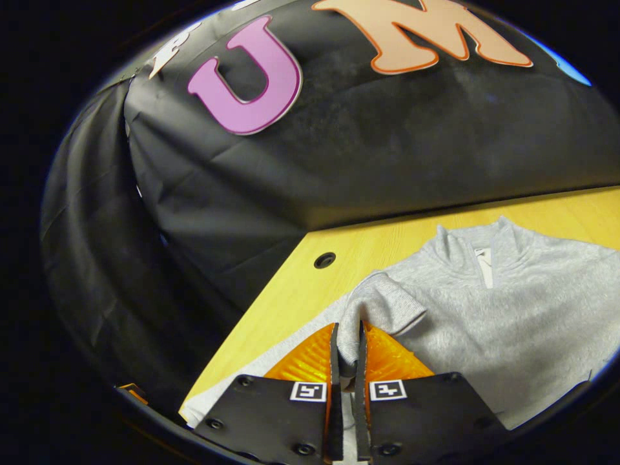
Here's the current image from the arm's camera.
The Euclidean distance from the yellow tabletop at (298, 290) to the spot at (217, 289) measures 46.5 centimetres.
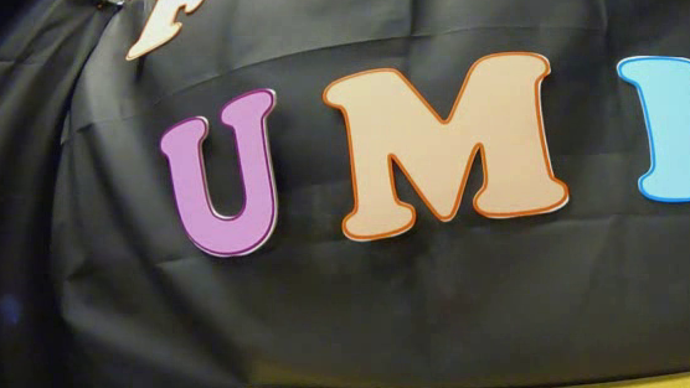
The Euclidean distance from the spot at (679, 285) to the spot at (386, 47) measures 67.7 centimetres.
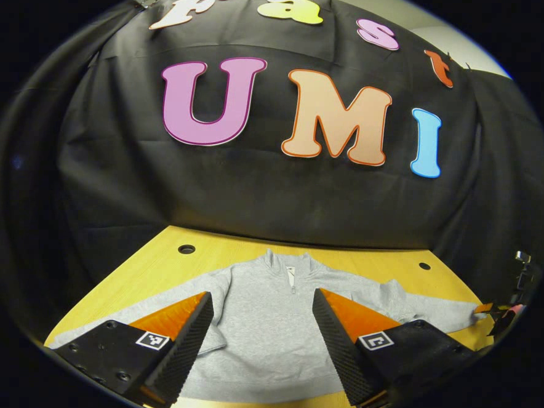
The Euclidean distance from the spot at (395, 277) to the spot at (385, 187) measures 30.8 centimetres.
